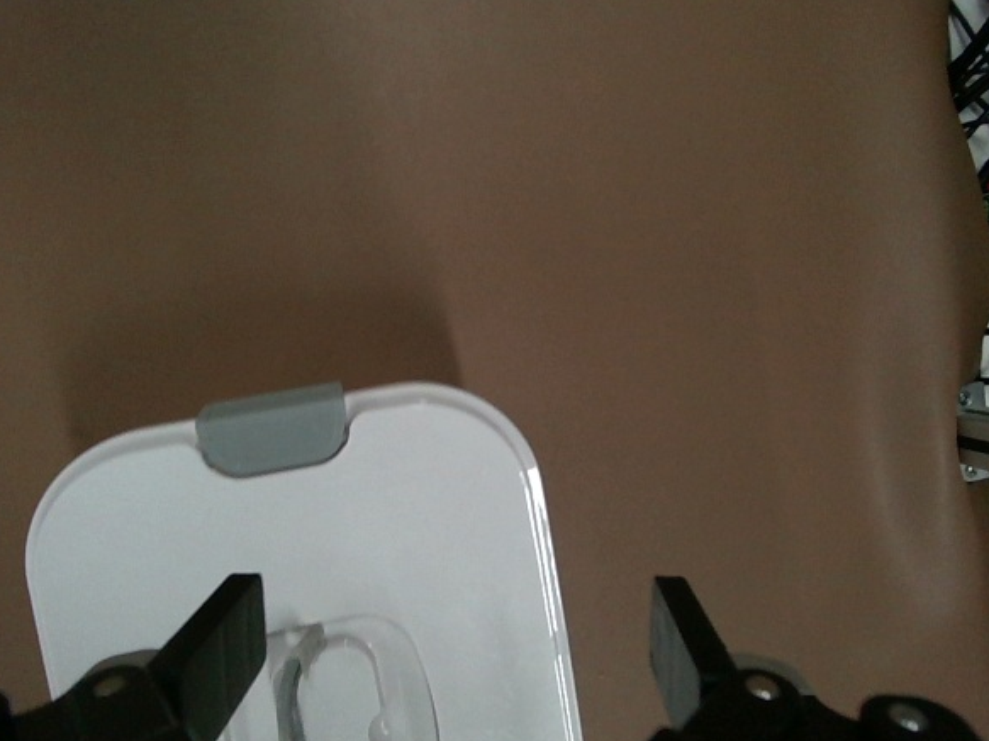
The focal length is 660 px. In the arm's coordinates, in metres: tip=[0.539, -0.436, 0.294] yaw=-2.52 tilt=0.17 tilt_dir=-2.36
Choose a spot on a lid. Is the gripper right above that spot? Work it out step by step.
Lid: at (401, 551)
Spot straight below the gripper: (424, 478)
Error right in the image ≈ -0.011 m
Error up in the image ≈ -0.035 m
Image right, in the arm's axes = (cos(yaw), sin(yaw)) = (cos(-2.52), sin(-2.52)) = (-0.813, -0.582)
Image up, in the arm's axes = (-sin(yaw), cos(yaw)) = (0.582, -0.813)
Move = error right * image right + error up * image up = -0.011 * (-0.813, -0.582) + (-0.035) * (0.582, -0.813) = (-0.011, 0.035) m
New position = tip + move = (0.539, -0.436) + (-0.011, 0.035) = (0.528, -0.401) m
Length of the move = sqrt((-0.011)^2 + 0.035^2) = 0.037 m
Lined up (within 0.02 m)? 0.037 >= 0.02, so no
